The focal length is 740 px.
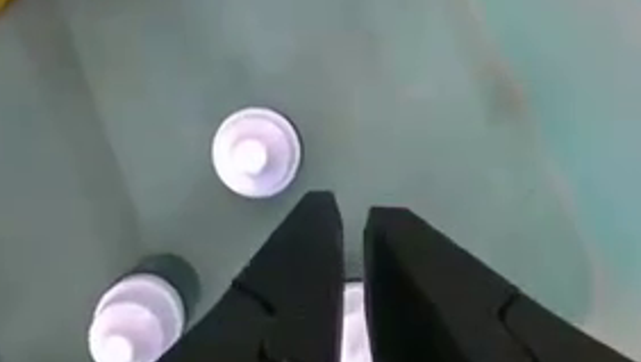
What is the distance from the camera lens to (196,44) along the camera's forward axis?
17.8 cm

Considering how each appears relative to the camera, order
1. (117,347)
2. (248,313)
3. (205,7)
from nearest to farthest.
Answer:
(248,313), (117,347), (205,7)

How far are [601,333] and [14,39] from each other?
0.161 meters

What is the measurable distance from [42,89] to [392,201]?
0.090 metres

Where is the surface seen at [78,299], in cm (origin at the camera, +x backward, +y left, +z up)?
(-18.1, 5.9, -2.9)

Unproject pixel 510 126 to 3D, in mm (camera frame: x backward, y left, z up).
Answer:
(-183, -47, 14)

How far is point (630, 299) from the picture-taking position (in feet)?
0.616

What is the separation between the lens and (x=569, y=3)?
0.596ft

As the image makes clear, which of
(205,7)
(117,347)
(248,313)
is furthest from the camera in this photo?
(205,7)

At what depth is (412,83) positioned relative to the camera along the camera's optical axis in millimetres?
181

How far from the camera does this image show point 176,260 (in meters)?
0.179

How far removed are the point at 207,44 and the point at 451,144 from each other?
65 millimetres

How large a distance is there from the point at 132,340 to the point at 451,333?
8.4cm

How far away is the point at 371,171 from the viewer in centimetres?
18.2

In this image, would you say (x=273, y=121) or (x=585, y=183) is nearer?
(x=273, y=121)

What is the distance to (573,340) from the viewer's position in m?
0.068

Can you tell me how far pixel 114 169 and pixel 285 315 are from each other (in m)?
0.119

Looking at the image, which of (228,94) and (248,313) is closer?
(248,313)

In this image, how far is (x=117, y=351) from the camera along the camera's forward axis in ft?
0.450

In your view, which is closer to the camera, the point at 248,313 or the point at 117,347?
the point at 248,313

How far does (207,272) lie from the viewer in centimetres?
18.2

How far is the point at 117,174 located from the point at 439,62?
84mm

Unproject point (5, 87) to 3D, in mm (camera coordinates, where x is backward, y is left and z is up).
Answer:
(-176, 77, 23)
